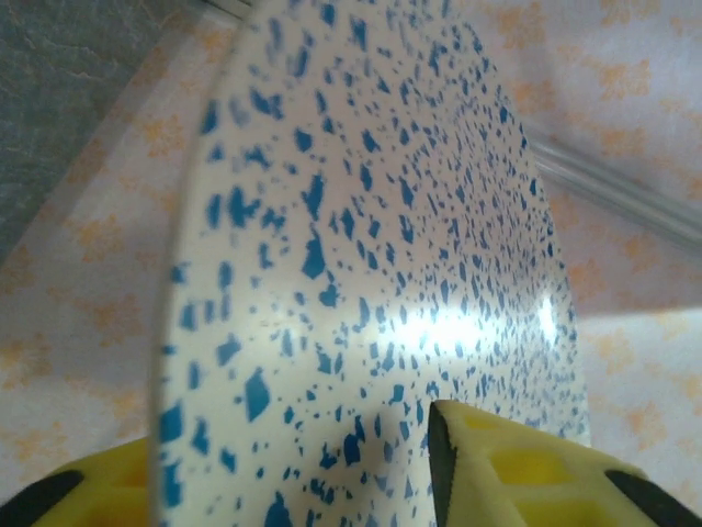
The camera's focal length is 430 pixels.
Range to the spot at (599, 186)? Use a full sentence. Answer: The camera's distance to the spot at (599, 186) comes out to 55.9 cm.
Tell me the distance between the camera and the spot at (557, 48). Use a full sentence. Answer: The depth of the spot at (557, 48) is 43.8 cm.
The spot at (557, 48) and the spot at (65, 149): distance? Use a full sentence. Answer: Measured point to point, the spot at (557, 48) and the spot at (65, 149) are 49.7 cm apart.
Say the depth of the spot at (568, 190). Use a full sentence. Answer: Along the camera's viewing axis, the spot at (568, 190) is 57.6 cm out.
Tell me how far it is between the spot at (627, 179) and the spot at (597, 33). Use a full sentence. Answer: The 3D distance between the spot at (627, 179) and the spot at (597, 33) comes to 22.4 cm.
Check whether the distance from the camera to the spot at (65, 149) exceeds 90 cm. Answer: no
